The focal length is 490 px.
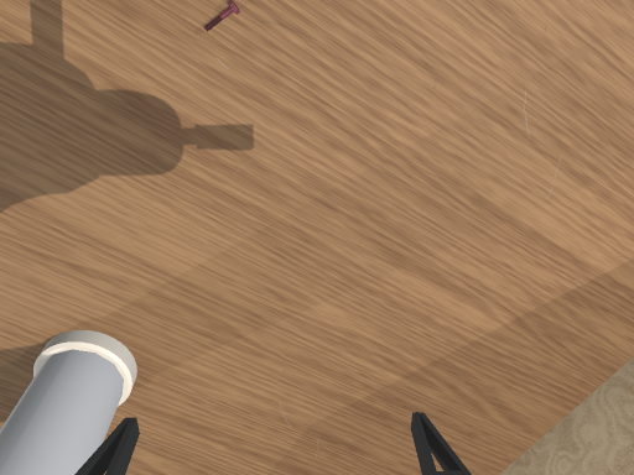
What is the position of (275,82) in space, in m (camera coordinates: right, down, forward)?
(-0.031, -0.116, 0.361)

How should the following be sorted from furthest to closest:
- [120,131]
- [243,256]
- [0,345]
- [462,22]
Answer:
1. [0,345]
2. [243,256]
3. [120,131]
4. [462,22]

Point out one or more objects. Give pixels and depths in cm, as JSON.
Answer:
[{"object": "bolt", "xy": [223, 15], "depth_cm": 33.3}]

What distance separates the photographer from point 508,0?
1.129 feet

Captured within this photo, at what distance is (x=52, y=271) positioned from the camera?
425 millimetres

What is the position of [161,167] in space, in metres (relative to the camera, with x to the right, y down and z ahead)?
(-0.124, -0.056, 0.387)

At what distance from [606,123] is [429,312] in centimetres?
22.0

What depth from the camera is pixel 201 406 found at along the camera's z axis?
0.507m

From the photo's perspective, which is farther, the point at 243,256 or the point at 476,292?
the point at 476,292

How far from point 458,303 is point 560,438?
22.0cm

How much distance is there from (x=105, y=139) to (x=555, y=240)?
0.390 m

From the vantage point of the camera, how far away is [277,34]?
0.346m

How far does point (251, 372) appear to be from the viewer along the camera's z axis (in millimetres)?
490

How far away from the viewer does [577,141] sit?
395mm

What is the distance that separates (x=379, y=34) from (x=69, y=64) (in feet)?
0.733

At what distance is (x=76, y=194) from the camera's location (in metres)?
0.394

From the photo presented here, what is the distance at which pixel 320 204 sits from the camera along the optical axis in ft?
1.342

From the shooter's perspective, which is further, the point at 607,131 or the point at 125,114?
the point at 607,131
